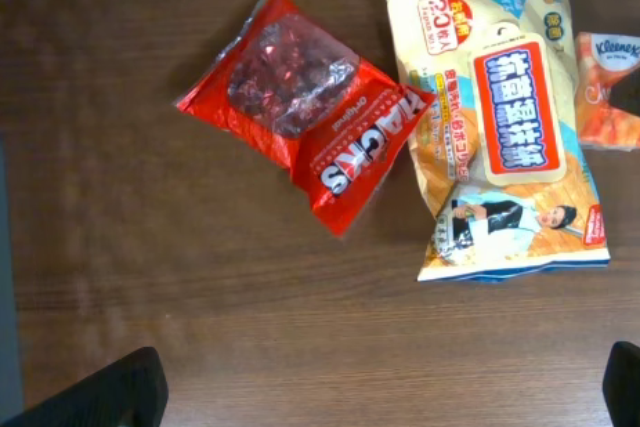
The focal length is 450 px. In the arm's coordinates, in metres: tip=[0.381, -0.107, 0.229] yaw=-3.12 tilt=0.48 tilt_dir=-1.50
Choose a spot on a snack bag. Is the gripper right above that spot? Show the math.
Snack bag: pixel (290, 91)
Going straight down, the gripper lands at: (393, 264)
Gap right in the image ≈ -0.068 m
Gap up in the image ≈ 0.118 m
Image right, in the arm's axes = (cos(yaw), sin(yaw)) = (cos(-3.12), sin(-3.12)) = (-1.000, -0.022)
Image up, in the arm's axes = (-sin(yaw), cos(yaw)) = (0.022, -1.000)
Move = gap right · image right + gap up · image up = -0.068 · (-1.000, -0.022) + 0.118 · (0.022, -1.000) = (0.071, -0.117) m
Goal = tip + move = (0.381, -0.107) + (0.071, -0.117) = (0.452, -0.224) m
Length of the move = √(0.071² + (-0.117)²) = 0.137 m
Lined up (within 0.02 m)? 0.137 ≥ 0.02, so no
